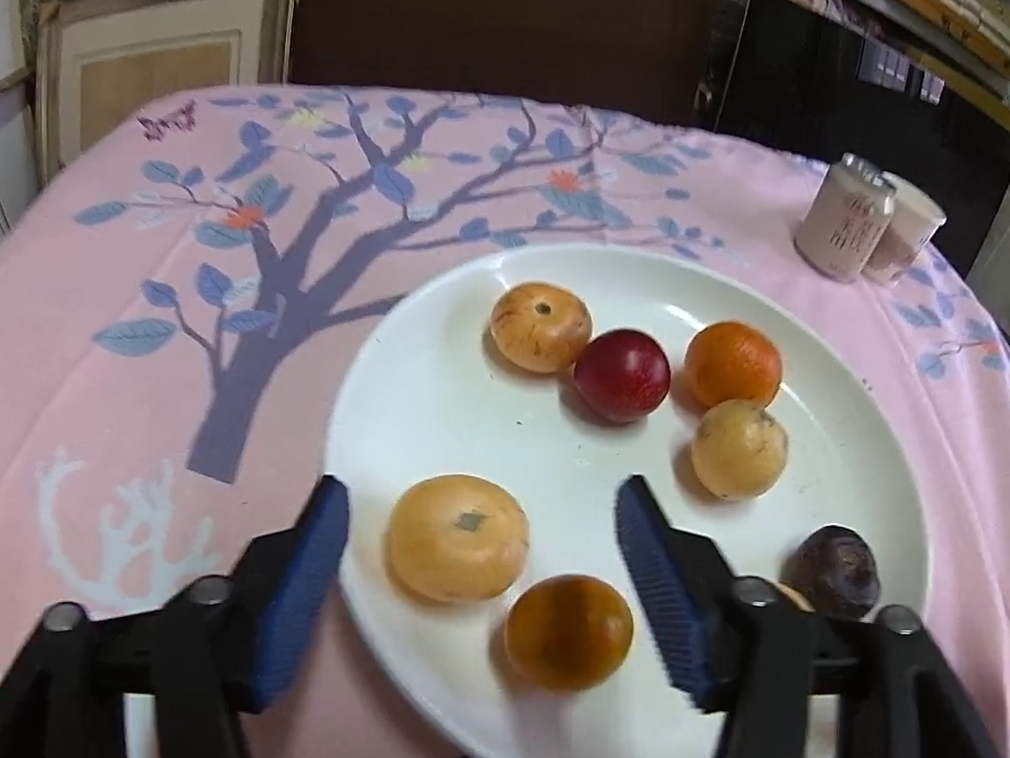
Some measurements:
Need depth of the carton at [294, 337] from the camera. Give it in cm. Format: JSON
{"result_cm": null}

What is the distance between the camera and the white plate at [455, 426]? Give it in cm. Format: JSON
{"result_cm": 21.3}

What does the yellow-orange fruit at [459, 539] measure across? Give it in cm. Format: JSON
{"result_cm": 4.3}

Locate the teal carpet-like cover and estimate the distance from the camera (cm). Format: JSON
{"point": null, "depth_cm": null}

